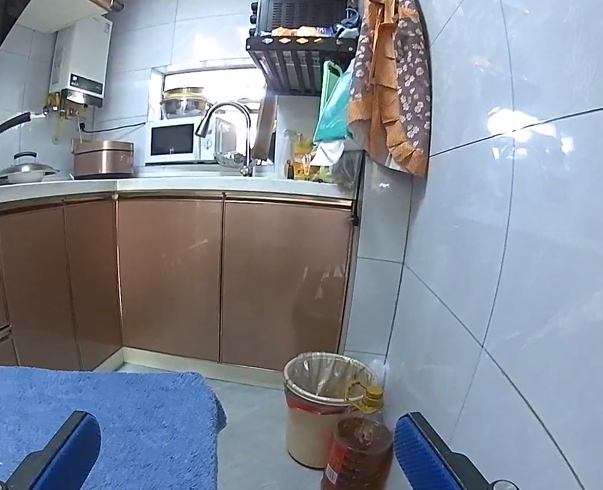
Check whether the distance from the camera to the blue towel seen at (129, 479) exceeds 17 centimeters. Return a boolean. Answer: True
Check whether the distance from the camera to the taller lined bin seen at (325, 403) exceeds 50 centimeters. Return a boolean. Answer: True
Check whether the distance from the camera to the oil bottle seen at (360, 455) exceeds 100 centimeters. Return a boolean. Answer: False
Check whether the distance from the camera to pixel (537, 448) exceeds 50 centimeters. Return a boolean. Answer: False
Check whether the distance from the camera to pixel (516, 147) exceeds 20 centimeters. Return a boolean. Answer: True
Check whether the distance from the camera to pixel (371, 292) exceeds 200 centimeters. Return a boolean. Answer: False
